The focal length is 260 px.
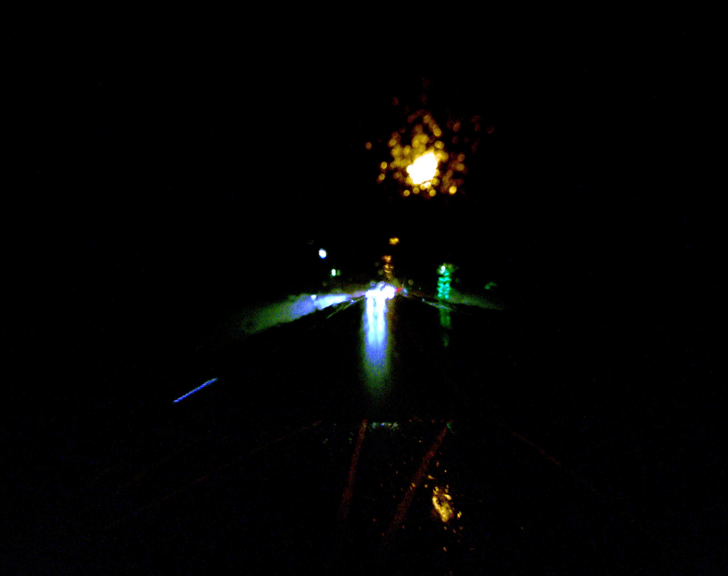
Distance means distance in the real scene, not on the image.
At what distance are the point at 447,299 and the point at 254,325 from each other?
1842 cm

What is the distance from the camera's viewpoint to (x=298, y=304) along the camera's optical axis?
13219mm

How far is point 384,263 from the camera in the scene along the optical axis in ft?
122

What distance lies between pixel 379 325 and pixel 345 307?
34.4 feet

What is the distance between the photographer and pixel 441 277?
2551 centimetres

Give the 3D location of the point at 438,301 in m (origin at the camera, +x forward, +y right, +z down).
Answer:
(22.51, 6.39, 0.97)

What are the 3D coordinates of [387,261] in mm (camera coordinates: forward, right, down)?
(32768, 2831, -3736)

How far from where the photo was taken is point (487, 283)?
1466 cm

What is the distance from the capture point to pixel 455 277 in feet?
68.3

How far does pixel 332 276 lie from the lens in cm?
2364

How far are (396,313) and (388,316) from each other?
1226mm

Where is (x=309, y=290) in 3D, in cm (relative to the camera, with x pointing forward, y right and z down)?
(1565, -342, -2)

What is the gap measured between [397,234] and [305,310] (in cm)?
742

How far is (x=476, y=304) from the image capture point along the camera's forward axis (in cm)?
1606

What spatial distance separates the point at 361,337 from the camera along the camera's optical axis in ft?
28.6

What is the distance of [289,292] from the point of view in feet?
39.1
